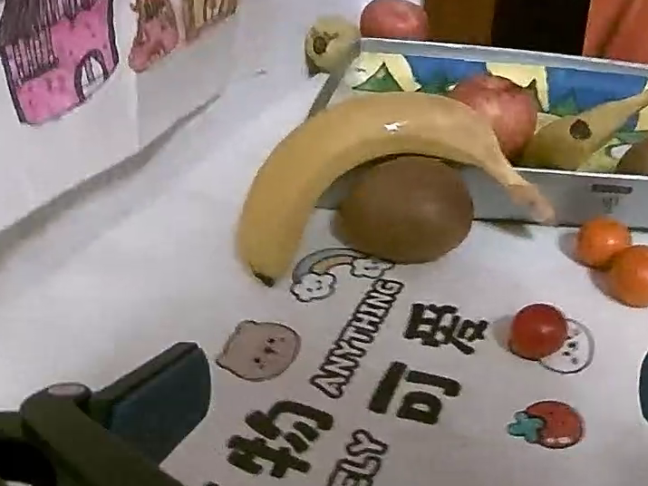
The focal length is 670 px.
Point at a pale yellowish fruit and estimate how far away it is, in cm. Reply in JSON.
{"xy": [330, 43], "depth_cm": 58.6}
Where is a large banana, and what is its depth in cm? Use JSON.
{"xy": [347, 160], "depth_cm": 34.7}
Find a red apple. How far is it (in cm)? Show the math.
Pixel: (393, 18)
Edges: (360, 16), (427, 19)
Size in pixels = sqrt((427 - 360)^2 + (19 - 16)^2) = 67 px
Actual size: about 6.7 cm
Distance = focal length * actual size / size in pixels = 670 * 6.7 / 67 = 67.0 cm
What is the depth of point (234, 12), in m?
0.452
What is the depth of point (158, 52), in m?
0.364
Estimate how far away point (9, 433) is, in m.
0.079
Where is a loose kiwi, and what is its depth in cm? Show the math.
Pixel: (406, 208)
Edges: (336, 209), (473, 209)
Size in pixels = 473 - 336 = 137 px
Actual size: about 7.1 cm
Distance = focal length * actual size / size in pixels = 670 * 7.1 / 137 = 34.7 cm
